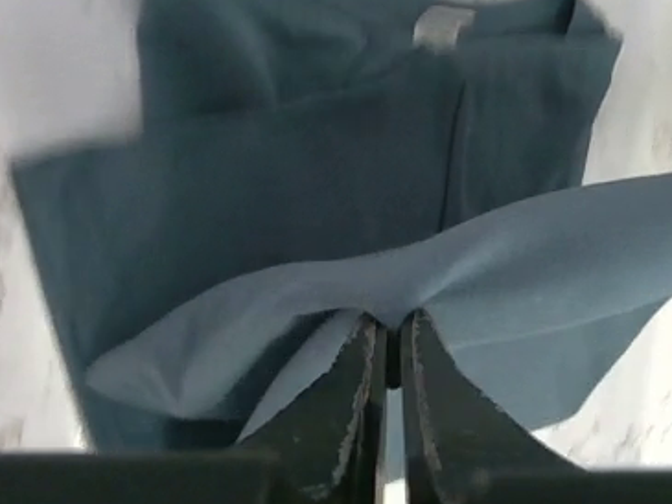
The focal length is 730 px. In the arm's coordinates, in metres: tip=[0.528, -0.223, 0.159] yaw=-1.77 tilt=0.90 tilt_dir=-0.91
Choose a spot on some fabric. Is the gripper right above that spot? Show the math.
Fabric: pixel (326, 126)
Where the gripper would land: (144, 208)
Error right in the image ≈ 0.076 m
Error up in the image ≈ 0.023 m
Image right, in the arm's axes = (cos(yaw), sin(yaw)) = (cos(-1.77), sin(-1.77)) = (-0.198, -0.980)
Image up, in the arm's axes = (-sin(yaw), cos(yaw)) = (0.980, -0.198)
Move = error right × image right + error up × image up = 0.076 × (-0.198, -0.980) + 0.023 × (0.980, -0.198) = (0.007, -0.079) m
Target = tip + move = (0.528, -0.223) + (0.007, -0.079) = (0.535, -0.302) m
Distance to move = √(0.007² + (-0.079)²) = 0.079 m
Lined up (within 0.02 m)? 0.079 ≥ 0.02, so no
